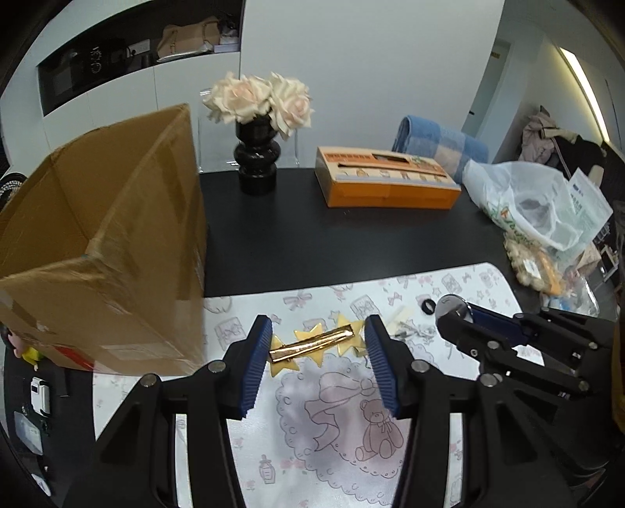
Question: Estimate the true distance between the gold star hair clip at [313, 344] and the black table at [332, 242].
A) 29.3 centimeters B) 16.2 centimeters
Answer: A

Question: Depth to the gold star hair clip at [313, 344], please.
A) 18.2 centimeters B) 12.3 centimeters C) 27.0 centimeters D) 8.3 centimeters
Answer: B

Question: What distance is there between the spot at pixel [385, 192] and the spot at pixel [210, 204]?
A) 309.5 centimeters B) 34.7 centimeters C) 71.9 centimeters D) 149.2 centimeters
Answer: B

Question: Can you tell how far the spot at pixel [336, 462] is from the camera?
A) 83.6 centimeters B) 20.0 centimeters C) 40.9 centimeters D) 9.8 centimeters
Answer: B

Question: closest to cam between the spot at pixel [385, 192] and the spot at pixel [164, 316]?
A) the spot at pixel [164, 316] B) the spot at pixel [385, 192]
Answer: A

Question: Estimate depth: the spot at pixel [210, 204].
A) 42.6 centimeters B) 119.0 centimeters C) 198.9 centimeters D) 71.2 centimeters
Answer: A

